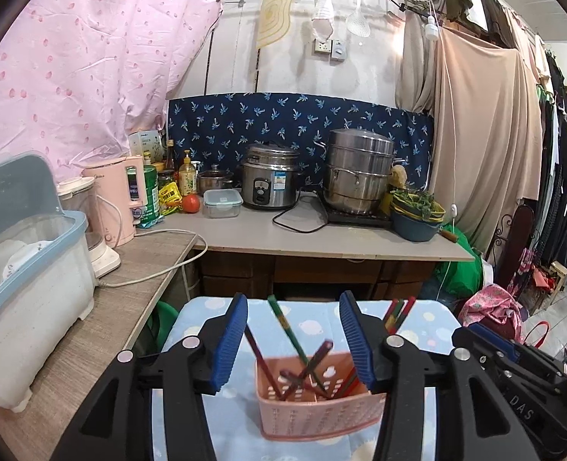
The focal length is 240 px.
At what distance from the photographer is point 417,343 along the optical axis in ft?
1.32

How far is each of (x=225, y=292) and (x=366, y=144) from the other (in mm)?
778

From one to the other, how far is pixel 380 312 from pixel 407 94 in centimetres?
120.3

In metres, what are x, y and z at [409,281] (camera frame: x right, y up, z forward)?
(0.547, -0.222, 0.903)

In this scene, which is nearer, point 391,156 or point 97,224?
point 97,224

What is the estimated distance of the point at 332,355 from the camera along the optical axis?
0.793ft

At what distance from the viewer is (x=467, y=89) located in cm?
78.9

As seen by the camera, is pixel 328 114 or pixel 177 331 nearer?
pixel 177 331

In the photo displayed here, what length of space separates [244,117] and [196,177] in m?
0.38

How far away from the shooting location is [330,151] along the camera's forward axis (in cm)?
85.7

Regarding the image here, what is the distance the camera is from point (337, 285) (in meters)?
1.02

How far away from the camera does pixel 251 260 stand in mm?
840

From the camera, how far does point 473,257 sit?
72.5 cm

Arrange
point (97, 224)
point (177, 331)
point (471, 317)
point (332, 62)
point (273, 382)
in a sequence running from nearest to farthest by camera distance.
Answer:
point (273, 382) → point (177, 331) → point (97, 224) → point (471, 317) → point (332, 62)

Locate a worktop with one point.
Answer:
[200, 323]

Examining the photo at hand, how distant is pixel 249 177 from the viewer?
927 mm

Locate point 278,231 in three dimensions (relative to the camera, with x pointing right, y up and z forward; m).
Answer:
(-0.017, -0.003, 0.810)

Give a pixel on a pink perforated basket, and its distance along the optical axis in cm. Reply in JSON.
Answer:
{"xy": [319, 411], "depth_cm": 19.4}

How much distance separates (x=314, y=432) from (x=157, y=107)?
1287 millimetres
